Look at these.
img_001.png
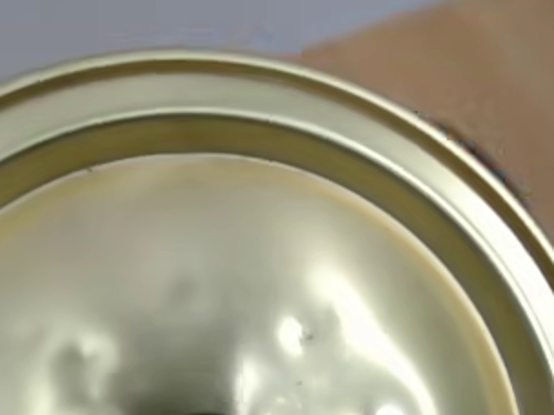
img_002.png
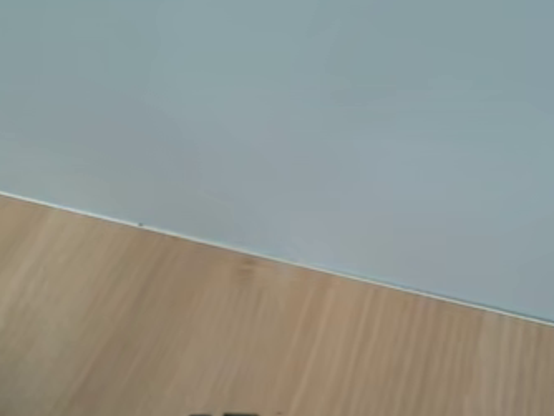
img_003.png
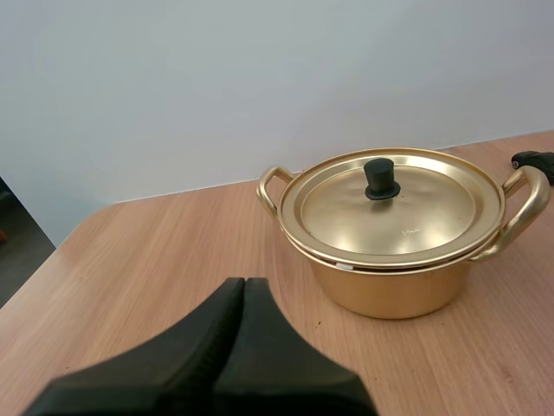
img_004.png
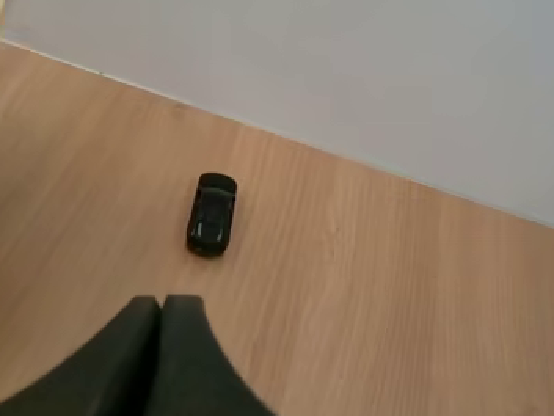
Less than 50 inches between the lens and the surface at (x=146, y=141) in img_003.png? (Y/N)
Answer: Y
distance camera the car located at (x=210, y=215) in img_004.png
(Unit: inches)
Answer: Its depth is about 15.5 inches.
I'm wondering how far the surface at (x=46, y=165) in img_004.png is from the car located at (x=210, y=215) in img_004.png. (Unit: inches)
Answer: About 4.8 inches apart.
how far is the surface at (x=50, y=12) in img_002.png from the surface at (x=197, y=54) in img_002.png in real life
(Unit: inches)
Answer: Roughly 2.8 inches in a straight line.
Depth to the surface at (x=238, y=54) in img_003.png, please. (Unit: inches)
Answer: Close to 16.1 inches.
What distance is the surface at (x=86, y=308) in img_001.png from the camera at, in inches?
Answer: It's 5.7 inches away.
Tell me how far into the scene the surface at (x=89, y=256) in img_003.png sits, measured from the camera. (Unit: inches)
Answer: About 16.3 inches.
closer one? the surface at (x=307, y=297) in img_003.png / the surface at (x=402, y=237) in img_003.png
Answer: The surface at (x=402, y=237) in img_003.png, I think.
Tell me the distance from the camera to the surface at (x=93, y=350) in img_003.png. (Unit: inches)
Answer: 11.3 inches or so.
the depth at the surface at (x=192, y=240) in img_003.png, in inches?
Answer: Roughly 15.7 inches from the viewpoint.
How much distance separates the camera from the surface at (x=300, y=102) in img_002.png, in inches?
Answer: I'd estimate 10.8 inches.
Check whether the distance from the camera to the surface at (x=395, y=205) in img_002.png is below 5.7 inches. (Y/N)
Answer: N
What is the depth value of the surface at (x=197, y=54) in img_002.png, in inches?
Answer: About 10.9 inches.
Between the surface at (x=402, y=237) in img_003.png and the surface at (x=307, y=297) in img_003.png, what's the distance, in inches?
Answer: approx 4.2 inches
